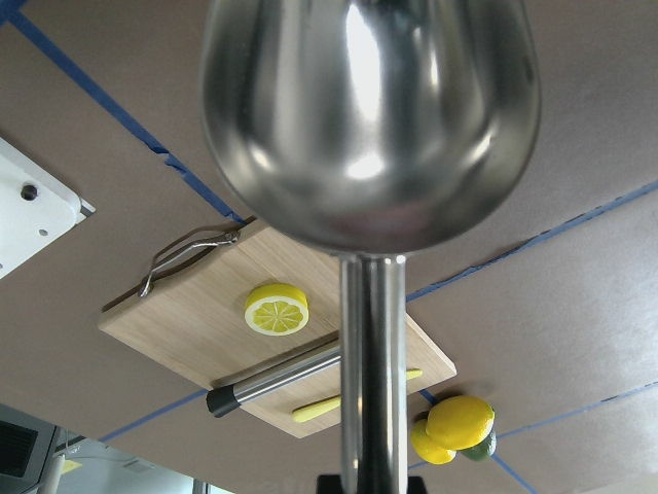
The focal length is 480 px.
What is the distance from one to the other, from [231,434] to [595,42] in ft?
2.013

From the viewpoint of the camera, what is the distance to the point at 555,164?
0.393m

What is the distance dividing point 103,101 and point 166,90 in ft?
0.143

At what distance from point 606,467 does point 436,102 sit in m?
1.039

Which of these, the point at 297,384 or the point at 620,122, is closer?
the point at 620,122

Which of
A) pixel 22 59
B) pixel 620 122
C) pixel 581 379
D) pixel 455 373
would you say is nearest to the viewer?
pixel 22 59

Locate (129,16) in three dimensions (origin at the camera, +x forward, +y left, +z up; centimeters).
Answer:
(28.7, 12.2, 13.8)

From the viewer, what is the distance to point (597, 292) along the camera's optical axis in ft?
1.697

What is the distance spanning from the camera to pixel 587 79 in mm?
343

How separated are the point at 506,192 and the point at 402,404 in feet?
0.192

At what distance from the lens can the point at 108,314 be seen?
45.3 centimetres

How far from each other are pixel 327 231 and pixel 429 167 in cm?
2.6

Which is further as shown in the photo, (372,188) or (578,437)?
(578,437)

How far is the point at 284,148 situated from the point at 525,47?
64mm

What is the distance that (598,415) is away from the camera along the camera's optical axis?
73.1 centimetres

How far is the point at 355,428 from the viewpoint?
11.5 centimetres

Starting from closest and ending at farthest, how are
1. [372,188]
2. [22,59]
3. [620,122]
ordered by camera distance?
1. [372,188]
2. [22,59]
3. [620,122]

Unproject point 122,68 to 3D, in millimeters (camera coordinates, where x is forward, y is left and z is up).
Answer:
(308, 134, 115)

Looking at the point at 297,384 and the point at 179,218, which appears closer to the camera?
the point at 179,218

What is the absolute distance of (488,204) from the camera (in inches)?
4.60

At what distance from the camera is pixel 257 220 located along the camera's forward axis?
400 millimetres

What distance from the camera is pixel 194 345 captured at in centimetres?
48.6

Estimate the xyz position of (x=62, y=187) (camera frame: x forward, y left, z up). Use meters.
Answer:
(0.358, 0.202, 0.043)
